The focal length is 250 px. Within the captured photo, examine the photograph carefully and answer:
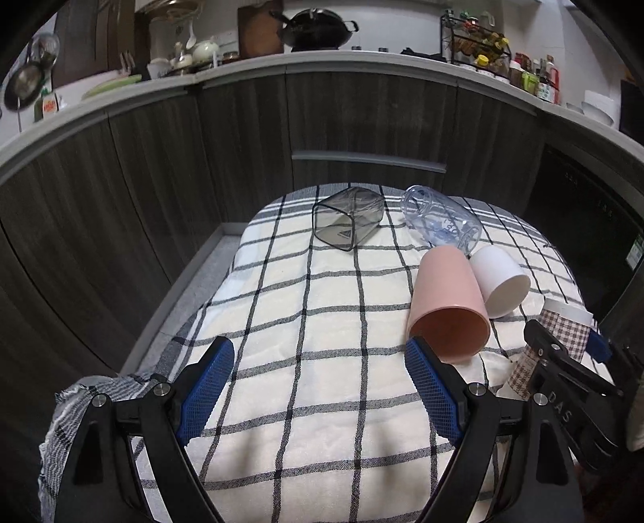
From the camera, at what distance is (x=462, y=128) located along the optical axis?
0.668 m

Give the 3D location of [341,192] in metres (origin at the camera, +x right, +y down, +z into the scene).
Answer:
(0.033, -0.117, 0.341)

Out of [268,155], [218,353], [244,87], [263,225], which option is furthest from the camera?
[268,155]

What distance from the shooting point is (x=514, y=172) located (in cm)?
70.2

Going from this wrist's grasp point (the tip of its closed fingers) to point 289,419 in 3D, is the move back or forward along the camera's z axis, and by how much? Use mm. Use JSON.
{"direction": "forward", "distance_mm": 42}

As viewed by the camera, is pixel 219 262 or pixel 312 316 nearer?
pixel 312 316

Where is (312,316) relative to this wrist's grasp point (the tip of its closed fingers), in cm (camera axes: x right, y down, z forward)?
(-0.7, 1.0, 11.9)

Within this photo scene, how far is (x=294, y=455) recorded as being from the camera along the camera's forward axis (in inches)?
5.88

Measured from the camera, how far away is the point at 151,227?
2.278ft

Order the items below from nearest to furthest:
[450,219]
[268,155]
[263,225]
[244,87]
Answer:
1. [450,219]
2. [263,225]
3. [244,87]
4. [268,155]

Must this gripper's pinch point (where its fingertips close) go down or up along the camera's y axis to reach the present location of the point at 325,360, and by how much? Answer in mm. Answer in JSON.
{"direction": "down", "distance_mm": 44}

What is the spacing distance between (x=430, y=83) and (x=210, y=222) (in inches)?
42.86

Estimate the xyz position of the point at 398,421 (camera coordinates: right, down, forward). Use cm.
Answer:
(6.4, 11.9, 16.7)

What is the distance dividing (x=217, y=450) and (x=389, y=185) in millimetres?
960

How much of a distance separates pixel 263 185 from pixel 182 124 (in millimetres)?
445

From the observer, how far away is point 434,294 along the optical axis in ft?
0.608

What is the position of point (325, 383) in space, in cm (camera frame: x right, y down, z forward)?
(0.5, 9.4, 19.6)

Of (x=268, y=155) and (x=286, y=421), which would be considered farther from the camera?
(x=268, y=155)

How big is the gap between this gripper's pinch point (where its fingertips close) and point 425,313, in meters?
0.094

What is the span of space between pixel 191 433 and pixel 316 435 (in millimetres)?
130

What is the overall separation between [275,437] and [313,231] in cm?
27.4

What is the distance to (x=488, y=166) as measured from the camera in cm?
73.0

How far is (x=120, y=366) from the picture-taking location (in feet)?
1.861

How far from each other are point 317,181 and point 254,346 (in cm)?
84.4

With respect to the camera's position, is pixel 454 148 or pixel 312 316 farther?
pixel 454 148

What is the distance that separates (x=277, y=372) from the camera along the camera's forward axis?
0.203m

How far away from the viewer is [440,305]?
170 mm
